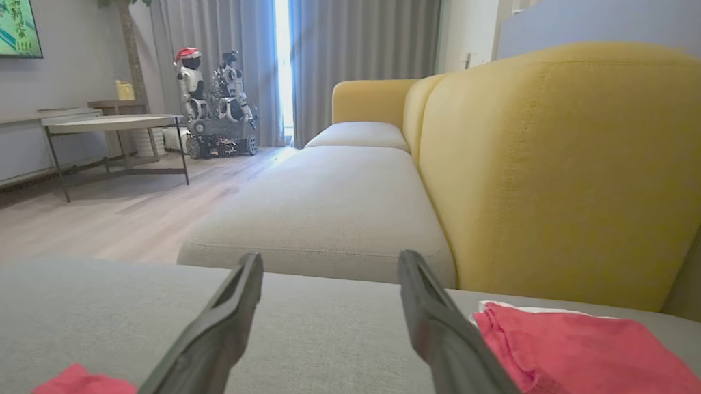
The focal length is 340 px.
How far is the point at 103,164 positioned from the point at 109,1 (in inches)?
57.08

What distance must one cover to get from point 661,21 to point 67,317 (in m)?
1.031

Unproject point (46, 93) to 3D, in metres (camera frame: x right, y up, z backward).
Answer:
(-2.251, 0.783, -2.372)

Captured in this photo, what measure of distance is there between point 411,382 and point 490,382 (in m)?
0.241

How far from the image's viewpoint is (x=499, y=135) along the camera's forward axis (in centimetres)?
53.1

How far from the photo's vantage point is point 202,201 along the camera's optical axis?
1966 mm

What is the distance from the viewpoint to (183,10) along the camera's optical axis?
353.8cm

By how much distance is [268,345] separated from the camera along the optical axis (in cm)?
30.4

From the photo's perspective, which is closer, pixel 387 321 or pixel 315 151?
pixel 387 321

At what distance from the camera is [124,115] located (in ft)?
8.161

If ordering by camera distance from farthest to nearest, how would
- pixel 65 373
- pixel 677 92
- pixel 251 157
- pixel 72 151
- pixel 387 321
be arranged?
pixel 251 157
pixel 72 151
pixel 677 92
pixel 387 321
pixel 65 373

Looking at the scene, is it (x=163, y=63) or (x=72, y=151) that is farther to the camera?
(x=163, y=63)

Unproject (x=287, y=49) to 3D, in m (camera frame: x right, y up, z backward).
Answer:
(-0.648, 1.511, -3.598)

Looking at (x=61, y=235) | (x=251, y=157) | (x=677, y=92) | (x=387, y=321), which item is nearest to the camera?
(x=387, y=321)

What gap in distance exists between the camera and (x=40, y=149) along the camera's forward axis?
2.021 metres

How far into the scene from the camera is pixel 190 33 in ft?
11.772

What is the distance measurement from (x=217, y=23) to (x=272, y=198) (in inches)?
136.99

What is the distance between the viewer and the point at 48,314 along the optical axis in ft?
1.121

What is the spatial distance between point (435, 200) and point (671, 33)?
1.836 ft

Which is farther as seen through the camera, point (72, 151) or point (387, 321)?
point (72, 151)

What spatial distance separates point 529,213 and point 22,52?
10.288ft

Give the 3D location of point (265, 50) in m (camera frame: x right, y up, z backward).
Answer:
(-0.887, 1.518, -3.608)

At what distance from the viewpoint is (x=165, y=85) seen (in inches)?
146.25
